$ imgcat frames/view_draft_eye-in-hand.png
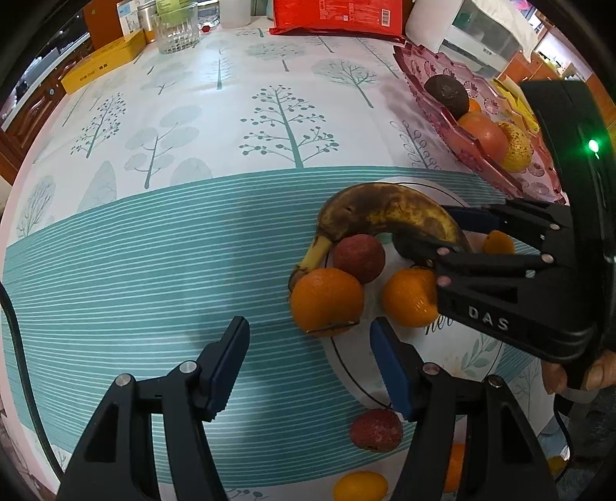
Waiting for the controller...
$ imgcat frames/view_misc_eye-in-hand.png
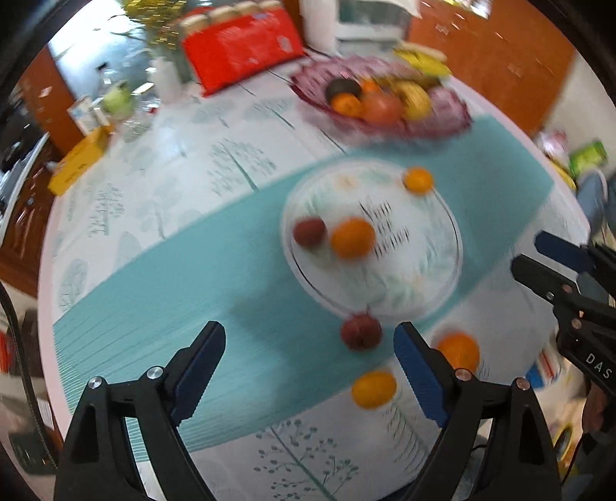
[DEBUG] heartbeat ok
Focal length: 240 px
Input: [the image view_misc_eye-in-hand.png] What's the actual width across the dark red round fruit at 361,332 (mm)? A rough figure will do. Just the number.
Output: 33
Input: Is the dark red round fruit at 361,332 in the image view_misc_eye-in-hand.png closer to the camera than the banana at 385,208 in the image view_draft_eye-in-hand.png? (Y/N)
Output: N.
